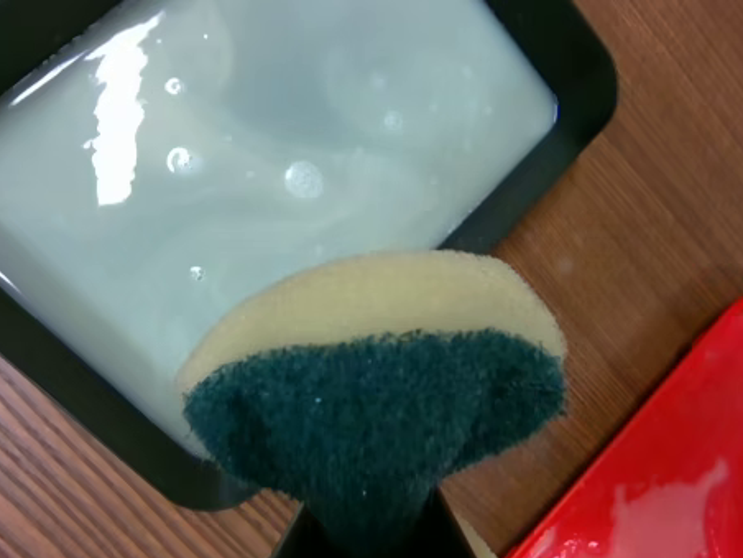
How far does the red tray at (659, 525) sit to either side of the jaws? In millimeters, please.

Looks like 167 millimeters right.

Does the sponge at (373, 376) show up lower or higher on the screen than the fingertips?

The sponge at (373, 376) is higher in the camera image.

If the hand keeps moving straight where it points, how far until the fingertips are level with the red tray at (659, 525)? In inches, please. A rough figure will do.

6 inches or so.

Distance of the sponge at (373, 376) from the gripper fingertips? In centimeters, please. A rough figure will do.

Looks like 4 centimeters.

